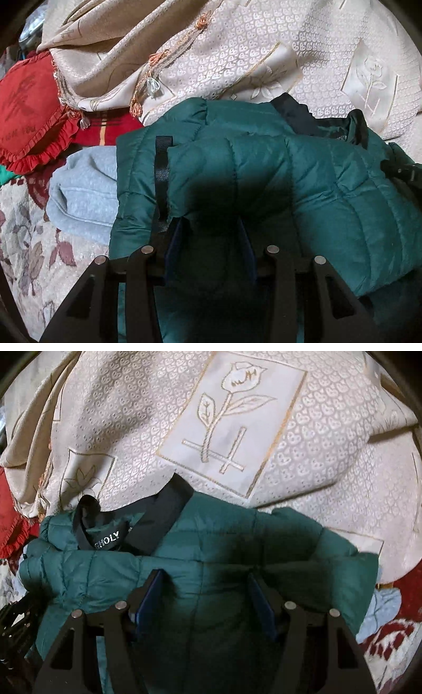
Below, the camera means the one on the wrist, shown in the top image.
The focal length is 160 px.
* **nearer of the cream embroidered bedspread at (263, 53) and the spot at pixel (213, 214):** the spot at pixel (213, 214)
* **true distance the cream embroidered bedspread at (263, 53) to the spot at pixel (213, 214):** 20 cm
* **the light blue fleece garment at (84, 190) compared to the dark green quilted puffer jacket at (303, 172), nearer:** the dark green quilted puffer jacket
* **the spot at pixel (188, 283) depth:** 9 cm
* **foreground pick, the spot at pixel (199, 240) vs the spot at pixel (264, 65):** the spot at pixel (199, 240)
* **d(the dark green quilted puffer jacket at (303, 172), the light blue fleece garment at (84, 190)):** 25 cm
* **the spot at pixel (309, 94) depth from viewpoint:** 19 cm
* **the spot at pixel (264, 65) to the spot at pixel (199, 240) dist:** 20 cm
